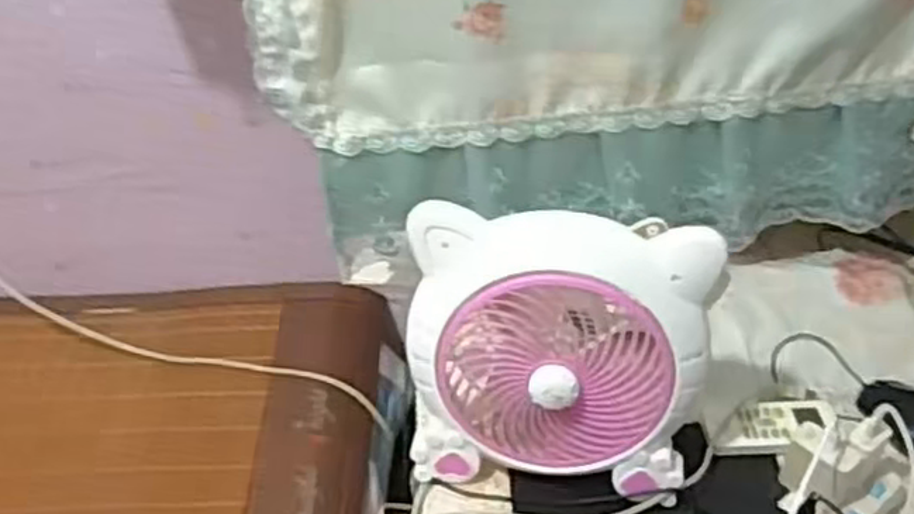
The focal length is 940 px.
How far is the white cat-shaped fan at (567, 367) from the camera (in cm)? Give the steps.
Endpoints: (405, 348), (711, 348)
True size ≈ 24.4 cm
Apparent size = 711 − 405 = 306 px
Distance = focal length × true size ÷ apparent size = 940 × 24.4 ÷ 306 = 75.0 cm
